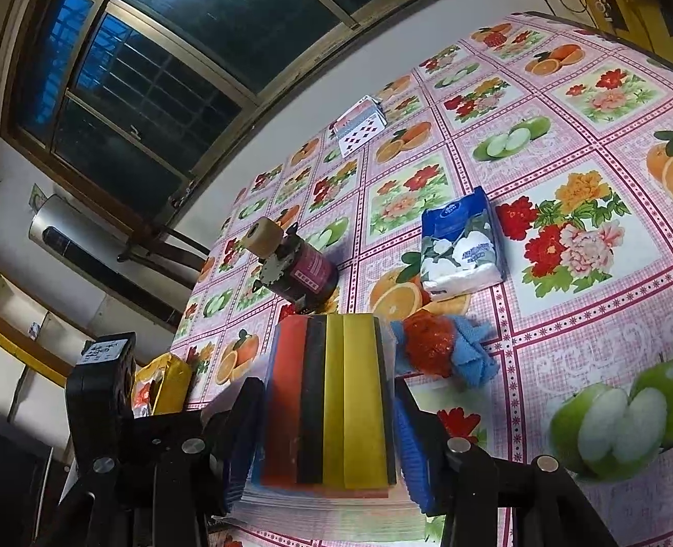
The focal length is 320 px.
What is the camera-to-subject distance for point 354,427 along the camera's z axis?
0.320ft

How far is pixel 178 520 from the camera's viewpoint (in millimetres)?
42

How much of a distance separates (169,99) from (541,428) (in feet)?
6.626

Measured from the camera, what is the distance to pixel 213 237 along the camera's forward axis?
193.8cm

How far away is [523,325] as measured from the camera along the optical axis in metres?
0.155

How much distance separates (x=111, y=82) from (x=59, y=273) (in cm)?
134.4

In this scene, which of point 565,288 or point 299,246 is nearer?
point 565,288

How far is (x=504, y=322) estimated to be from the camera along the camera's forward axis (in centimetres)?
16.6

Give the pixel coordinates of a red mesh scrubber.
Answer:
(429, 346)

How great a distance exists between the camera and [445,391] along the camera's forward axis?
16.7cm

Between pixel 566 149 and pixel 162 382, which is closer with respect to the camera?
pixel 566 149

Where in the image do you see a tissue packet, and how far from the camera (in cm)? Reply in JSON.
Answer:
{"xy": [459, 251], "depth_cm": 19.0}

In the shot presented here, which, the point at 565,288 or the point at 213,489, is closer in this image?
the point at 213,489

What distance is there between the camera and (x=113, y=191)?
181.1 cm

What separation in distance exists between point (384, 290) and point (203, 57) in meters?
1.582

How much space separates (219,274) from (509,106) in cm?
55.1

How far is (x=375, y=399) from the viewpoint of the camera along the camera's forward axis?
106 mm

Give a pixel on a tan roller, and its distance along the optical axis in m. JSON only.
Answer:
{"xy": [263, 238], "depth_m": 0.263}

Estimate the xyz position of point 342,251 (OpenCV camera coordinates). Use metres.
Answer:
(0.007, -0.023, 0.330)

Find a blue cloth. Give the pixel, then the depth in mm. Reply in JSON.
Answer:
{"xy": [471, 356], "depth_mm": 150}

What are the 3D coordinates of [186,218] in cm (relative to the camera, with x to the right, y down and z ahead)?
(-95.0, -37.1, 183.5)
